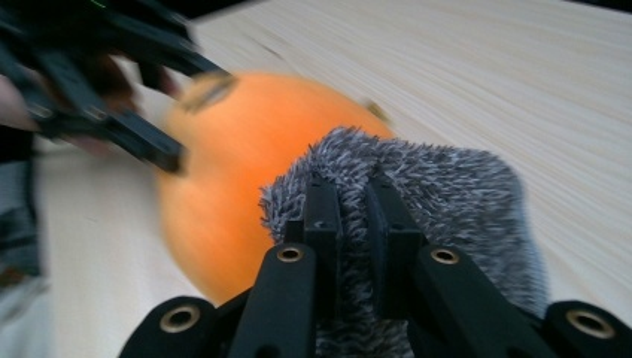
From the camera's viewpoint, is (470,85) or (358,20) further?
(358,20)

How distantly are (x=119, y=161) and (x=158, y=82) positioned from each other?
0.095 metres

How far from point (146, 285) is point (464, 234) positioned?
0.602 ft

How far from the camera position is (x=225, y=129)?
14.7 cm

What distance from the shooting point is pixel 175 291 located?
0.192 meters

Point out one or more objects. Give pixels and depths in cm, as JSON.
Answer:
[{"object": "plush", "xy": [225, 170], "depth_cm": 13.1}]

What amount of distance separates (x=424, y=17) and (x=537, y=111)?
218 mm

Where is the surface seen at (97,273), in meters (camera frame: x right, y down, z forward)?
(-0.140, 0.061, 0.206)

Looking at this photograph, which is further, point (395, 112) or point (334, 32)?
point (334, 32)

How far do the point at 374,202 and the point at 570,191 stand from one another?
0.193m

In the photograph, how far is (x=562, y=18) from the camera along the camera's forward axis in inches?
14.64

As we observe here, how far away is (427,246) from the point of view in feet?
0.234

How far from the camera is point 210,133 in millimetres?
150

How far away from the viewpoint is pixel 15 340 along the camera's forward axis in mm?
255

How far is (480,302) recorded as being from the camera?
0.176 ft

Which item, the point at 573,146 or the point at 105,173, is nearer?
the point at 573,146

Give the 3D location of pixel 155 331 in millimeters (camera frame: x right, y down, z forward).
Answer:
(-26, 25, 53)

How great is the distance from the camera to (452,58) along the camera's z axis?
337mm
